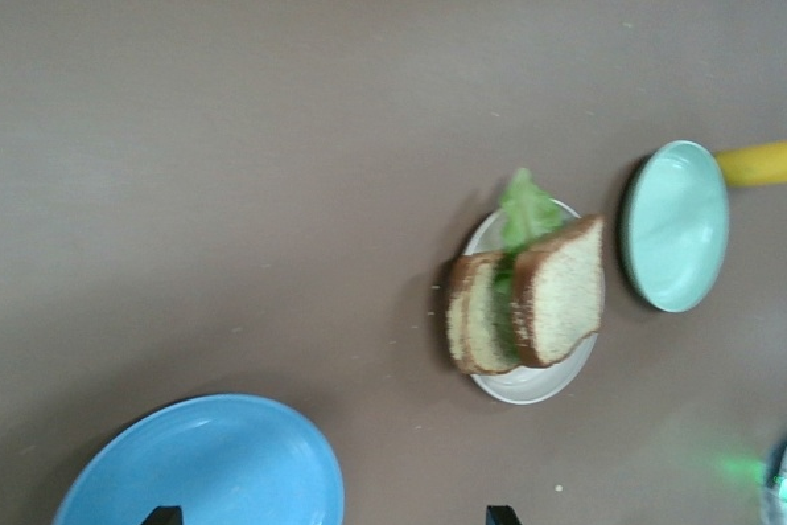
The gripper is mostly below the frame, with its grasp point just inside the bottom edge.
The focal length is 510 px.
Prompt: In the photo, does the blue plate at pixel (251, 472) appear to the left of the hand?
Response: yes

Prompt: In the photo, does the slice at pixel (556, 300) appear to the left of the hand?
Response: no

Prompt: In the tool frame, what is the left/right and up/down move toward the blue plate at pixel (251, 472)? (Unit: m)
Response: 0.08 m to the left, 0.07 m down

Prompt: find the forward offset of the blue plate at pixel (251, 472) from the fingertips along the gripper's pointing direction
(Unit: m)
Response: 0.22 m

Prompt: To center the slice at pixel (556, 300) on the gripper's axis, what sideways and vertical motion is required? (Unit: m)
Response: 0.17 m to the right, 0.06 m up

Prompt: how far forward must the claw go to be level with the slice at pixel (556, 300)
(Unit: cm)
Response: 26 cm

